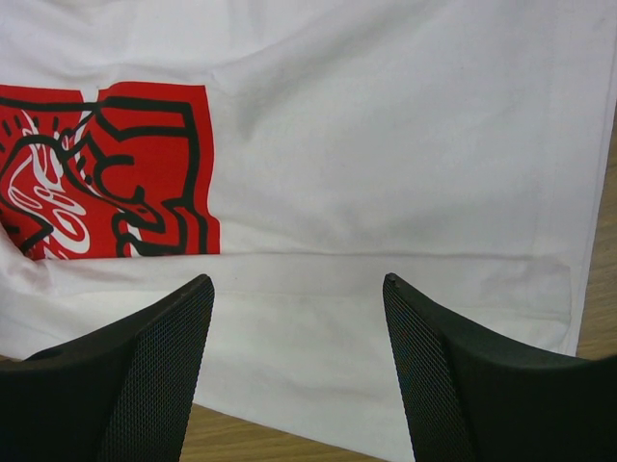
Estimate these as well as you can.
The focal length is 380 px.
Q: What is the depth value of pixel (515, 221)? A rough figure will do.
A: 8 in.
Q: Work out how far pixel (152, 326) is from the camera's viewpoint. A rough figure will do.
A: 4 in.
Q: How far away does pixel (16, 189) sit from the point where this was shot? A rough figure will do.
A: 12 in.
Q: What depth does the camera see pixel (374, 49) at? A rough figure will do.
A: 8 in.
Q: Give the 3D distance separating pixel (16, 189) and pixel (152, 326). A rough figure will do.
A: 11 in.
